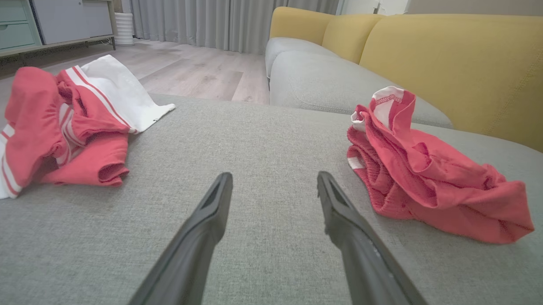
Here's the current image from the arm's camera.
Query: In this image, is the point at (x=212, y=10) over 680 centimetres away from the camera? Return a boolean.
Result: false
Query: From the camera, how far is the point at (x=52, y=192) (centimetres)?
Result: Roughly 18.3 centimetres from the viewpoint.
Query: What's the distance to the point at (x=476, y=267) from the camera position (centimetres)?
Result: It's about 17.1 centimetres away.
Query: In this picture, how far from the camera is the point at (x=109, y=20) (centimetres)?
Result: I'd say 225.5 centimetres.
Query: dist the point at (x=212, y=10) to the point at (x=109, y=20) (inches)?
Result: It's about 55.8 inches.
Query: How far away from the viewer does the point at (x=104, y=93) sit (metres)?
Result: 0.267 metres.
